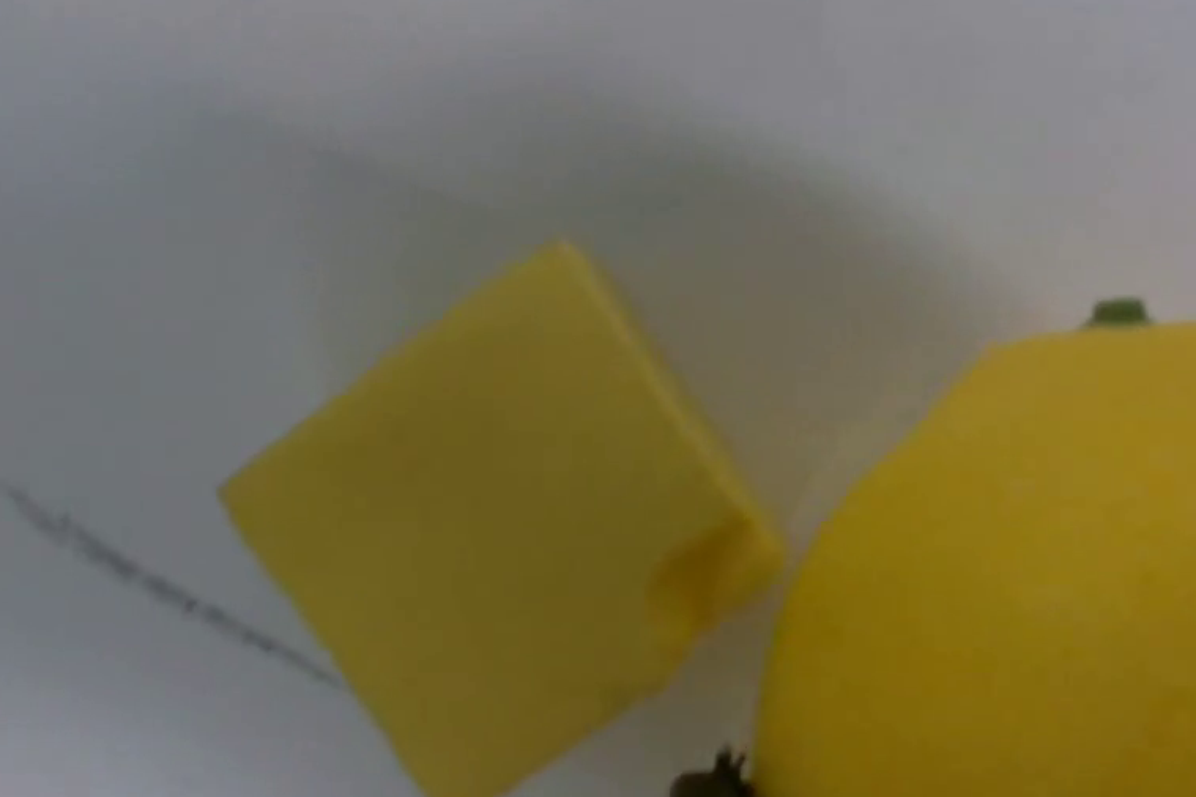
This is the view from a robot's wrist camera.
**Planning a pinch grasp on the yellow cube near x=501, y=522: how wide is it? Tell me briefly.**
I'd say 4 centimeters.

**I need the actual distance from the yellow lemon near x=1168, y=715 to the yellow cube near x=501, y=522, not the on-screen one. Tell me briefly.**
About 6 centimeters.

**camera to the yellow cube near x=501, y=522 distance pls
Tell me briefly.**
Maybe 12 centimeters.

